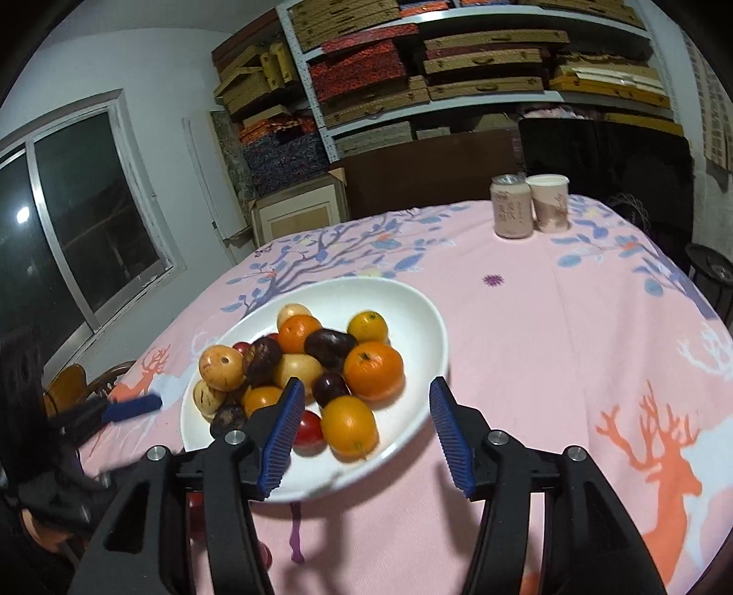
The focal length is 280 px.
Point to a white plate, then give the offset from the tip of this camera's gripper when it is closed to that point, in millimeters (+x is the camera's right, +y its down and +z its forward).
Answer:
[425,329], offset (47, -22, 108)

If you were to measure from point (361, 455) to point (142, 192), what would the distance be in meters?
1.595

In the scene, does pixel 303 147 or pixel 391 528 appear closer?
pixel 391 528

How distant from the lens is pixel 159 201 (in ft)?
3.479

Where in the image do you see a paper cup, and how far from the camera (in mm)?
(550, 201), 335 mm

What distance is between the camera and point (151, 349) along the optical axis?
39.8 cm

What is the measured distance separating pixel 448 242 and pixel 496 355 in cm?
25.4

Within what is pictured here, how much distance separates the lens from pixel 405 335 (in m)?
0.258

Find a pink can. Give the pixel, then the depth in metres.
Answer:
(511, 206), 0.354 metres

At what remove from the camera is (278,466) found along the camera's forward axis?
0.252 ft

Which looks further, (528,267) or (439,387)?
(528,267)

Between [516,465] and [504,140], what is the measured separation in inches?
51.80

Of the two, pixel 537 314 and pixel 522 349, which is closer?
pixel 522 349

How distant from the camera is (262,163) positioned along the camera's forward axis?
148.4 centimetres

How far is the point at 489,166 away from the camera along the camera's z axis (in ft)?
3.436

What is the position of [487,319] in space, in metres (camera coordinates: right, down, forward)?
(0.116, 0.007, 0.260)

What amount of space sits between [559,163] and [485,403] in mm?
1172

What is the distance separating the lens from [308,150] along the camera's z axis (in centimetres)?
136.4

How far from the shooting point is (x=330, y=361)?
0.223m

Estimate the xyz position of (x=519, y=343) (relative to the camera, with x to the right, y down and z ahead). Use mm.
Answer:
(131, 28, 220)
